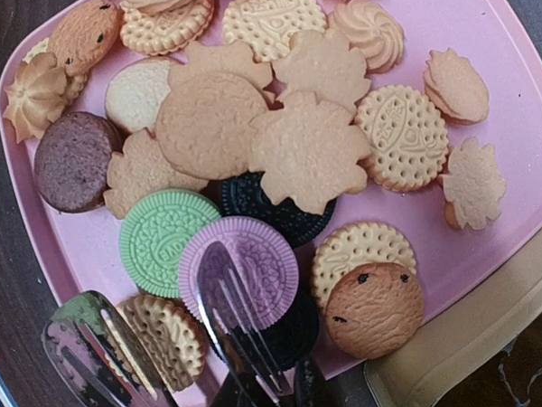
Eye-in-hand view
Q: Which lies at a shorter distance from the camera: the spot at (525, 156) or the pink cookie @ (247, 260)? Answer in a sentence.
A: Of the spot at (525, 156) and the pink cookie @ (247, 260), the lower depth value goes to the pink cookie @ (247, 260).
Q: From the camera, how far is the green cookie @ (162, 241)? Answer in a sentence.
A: Measured from the camera, the green cookie @ (162, 241) is 11.0cm away.
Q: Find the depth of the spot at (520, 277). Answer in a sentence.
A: Looking through the camera, the spot at (520, 277) is about 10.6cm away.
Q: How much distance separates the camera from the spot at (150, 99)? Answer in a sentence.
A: The spot at (150, 99) has a depth from the camera of 12.0cm.
